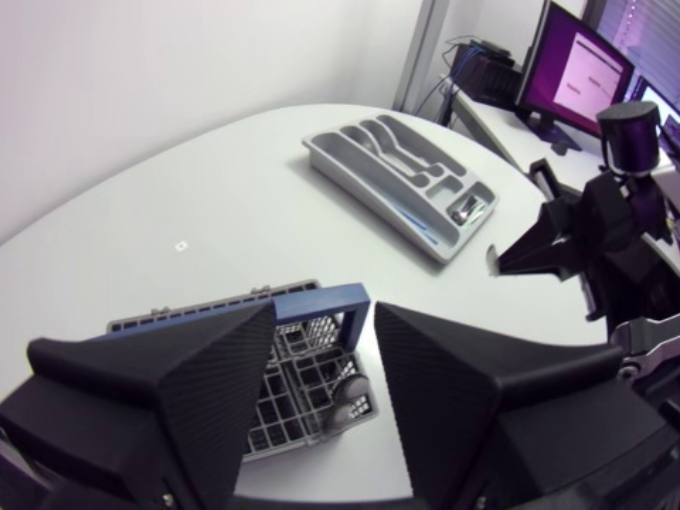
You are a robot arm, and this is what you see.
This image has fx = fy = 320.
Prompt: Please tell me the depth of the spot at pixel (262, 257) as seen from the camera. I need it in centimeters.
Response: ~47.3 centimeters

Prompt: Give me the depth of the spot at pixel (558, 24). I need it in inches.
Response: ~28.2 inches

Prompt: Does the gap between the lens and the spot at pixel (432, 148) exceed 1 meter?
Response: nope

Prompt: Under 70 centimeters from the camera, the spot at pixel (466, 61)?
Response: nope

